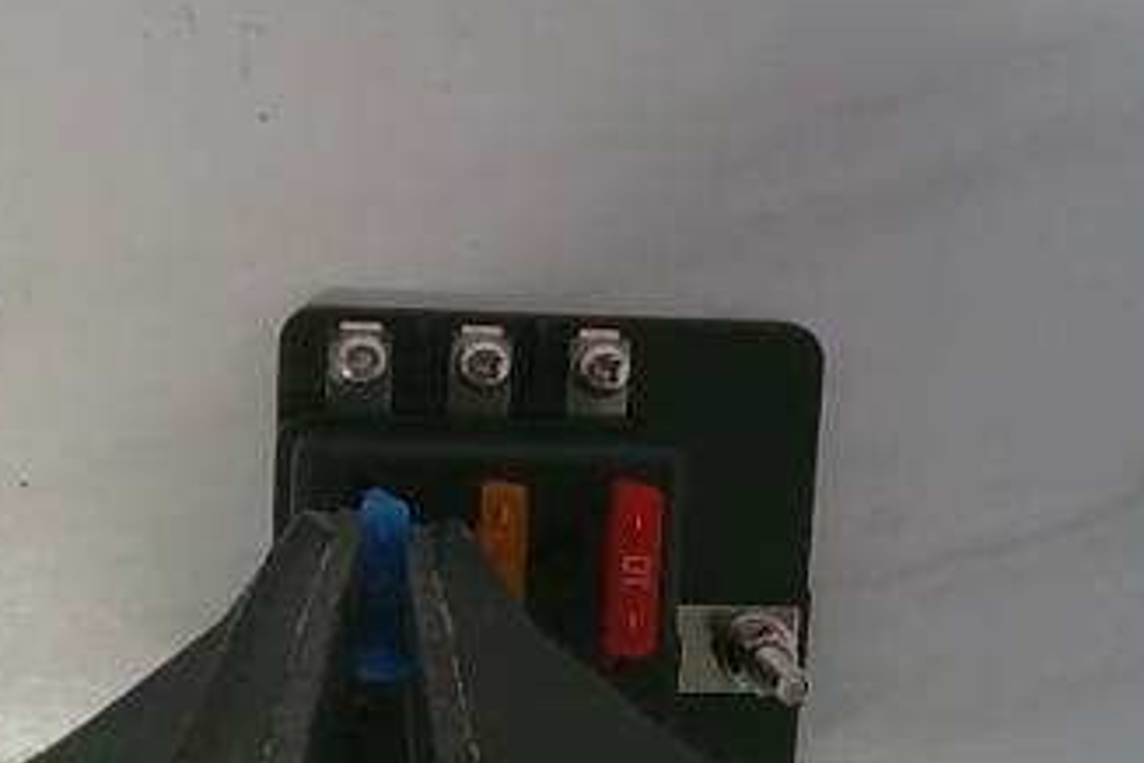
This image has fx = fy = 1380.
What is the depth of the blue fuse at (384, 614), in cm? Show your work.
Physical size ≈ 2.0 cm
Opposite edges: (384, 491), (384, 684)
Size in the image = 684 − 491 = 193 px
Distance = focal length × physical size / size in the image = 1380 × 2.0 / 193 = 14.3 cm
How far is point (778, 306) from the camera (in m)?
0.189
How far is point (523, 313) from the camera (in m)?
0.185
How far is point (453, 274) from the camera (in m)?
0.184
